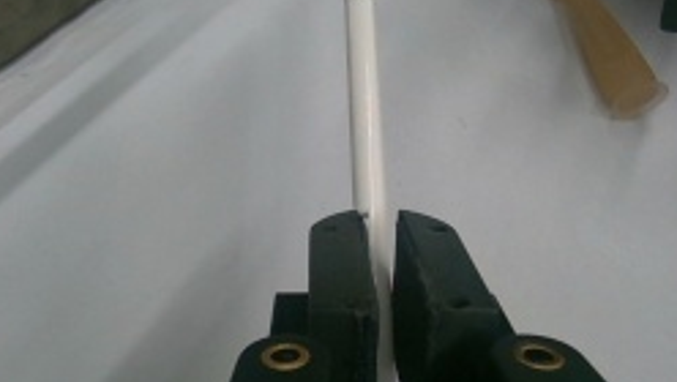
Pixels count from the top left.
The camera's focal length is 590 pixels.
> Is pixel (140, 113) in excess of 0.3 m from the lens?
No
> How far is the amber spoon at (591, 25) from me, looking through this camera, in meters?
0.243 m
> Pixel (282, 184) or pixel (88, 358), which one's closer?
Pixel (88, 358)
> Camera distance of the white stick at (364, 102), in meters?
0.117 m
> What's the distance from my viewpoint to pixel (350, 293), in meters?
0.078 m
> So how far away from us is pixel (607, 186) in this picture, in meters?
0.212 m
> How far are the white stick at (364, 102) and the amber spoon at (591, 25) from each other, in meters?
0.166 m
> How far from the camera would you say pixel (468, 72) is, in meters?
0.226 m
